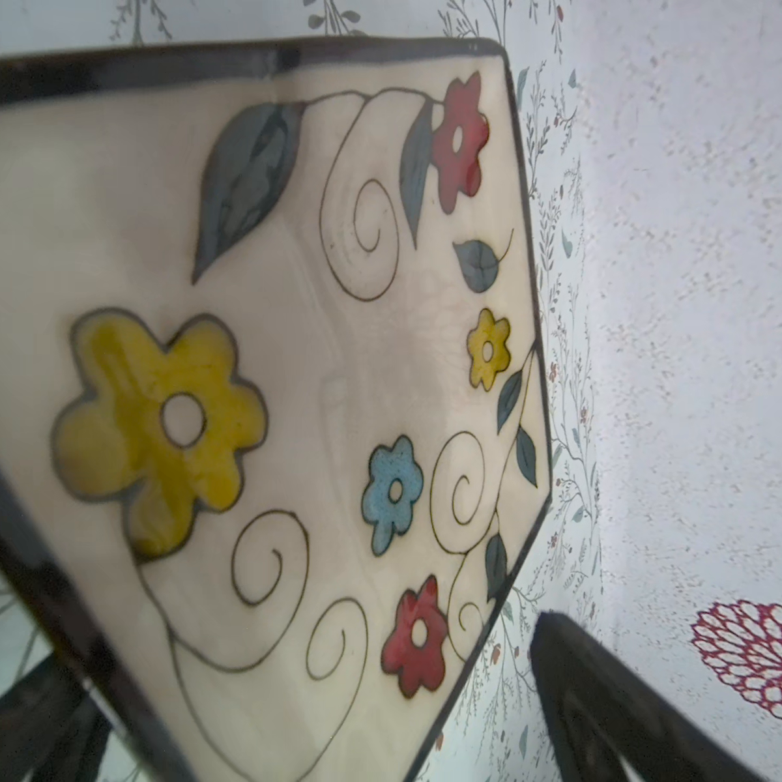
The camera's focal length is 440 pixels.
Question: How deep is the flower-painted rectangular plate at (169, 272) relative to the fingertips, in the gripper's pointing direction in m?
Answer: 0.030

Question: By how much, and which way, is the flower-painted rectangular plate off to the side of the gripper in m? Count right as positive.
Answer: -0.032

Question: Does the robot need to move its hand up or down, as its camera sees things, to point at the flower-painted rectangular plate?
Answer: up

